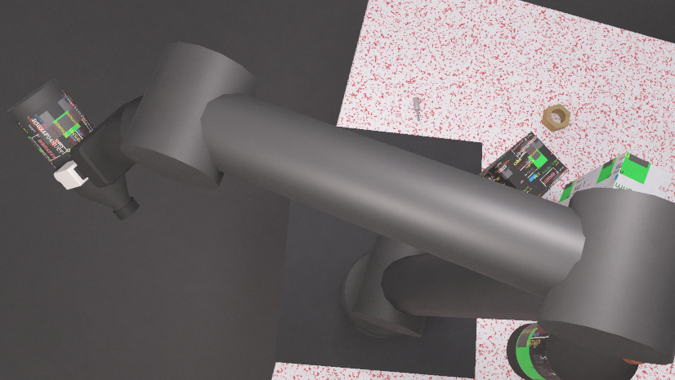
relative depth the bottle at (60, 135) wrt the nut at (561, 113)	-37.3 centimetres
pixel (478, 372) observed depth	109.3 centimetres
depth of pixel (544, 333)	98.0 centimetres
